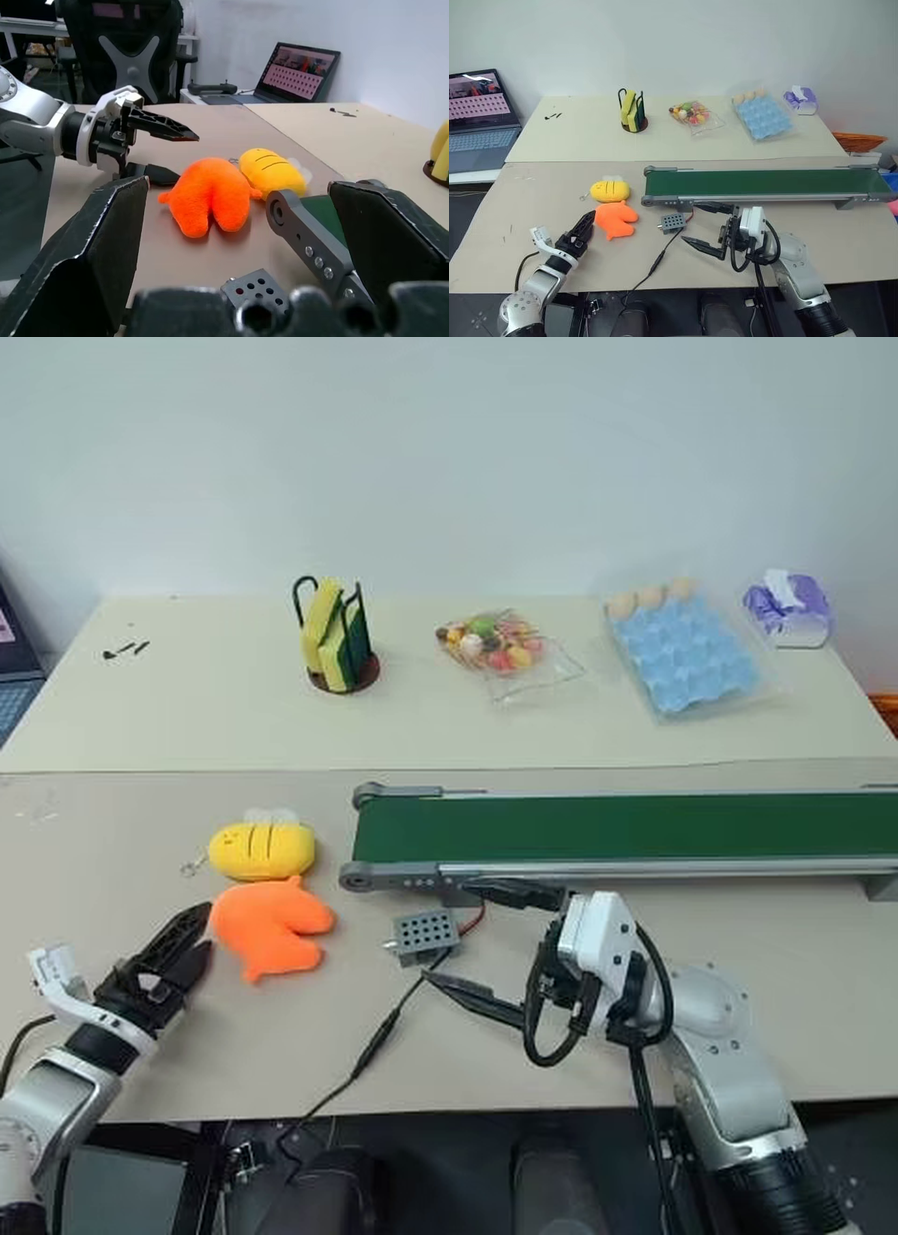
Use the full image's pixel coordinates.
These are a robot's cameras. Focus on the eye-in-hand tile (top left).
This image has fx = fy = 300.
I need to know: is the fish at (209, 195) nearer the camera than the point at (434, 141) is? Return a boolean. True
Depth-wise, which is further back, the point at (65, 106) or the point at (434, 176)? point at (434, 176)
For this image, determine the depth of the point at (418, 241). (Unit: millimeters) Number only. 63
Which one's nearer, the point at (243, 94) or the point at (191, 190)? point at (191, 190)
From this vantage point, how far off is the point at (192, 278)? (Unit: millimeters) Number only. 247
